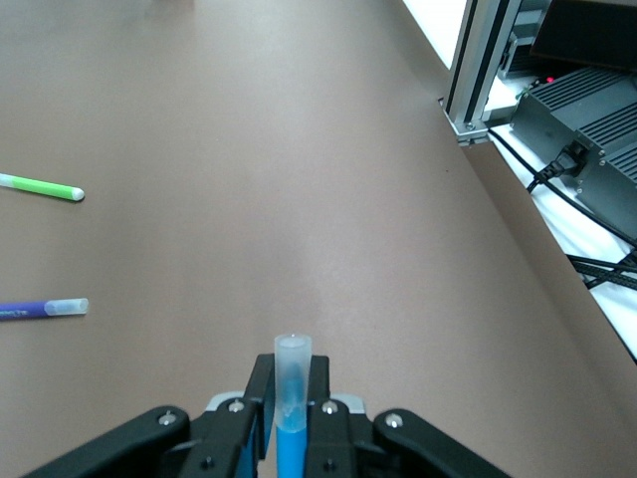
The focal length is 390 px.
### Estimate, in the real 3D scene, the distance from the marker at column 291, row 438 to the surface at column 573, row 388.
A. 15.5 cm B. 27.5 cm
B.

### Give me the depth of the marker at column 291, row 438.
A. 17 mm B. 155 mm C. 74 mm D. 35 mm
B.

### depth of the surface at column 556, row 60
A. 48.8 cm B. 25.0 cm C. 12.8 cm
A.

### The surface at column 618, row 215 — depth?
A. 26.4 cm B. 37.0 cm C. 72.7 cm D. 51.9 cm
B.

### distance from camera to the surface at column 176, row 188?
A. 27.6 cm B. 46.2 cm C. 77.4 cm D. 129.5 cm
B.

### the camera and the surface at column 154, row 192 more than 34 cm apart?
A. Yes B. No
A.

